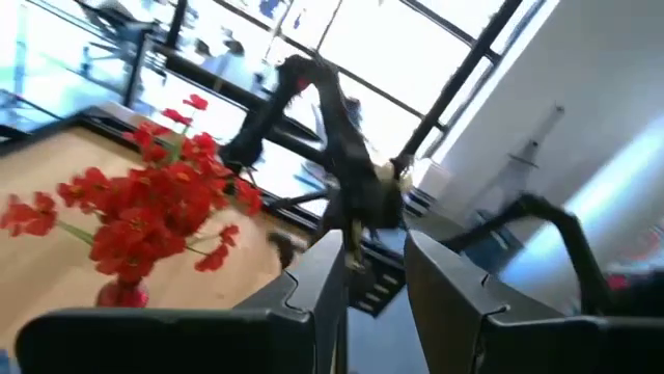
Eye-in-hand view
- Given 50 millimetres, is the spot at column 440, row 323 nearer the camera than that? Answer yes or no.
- No
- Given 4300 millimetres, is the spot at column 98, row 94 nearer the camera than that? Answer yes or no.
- Yes
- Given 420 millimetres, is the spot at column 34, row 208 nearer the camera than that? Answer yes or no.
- Yes
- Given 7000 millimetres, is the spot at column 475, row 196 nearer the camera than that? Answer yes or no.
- Yes
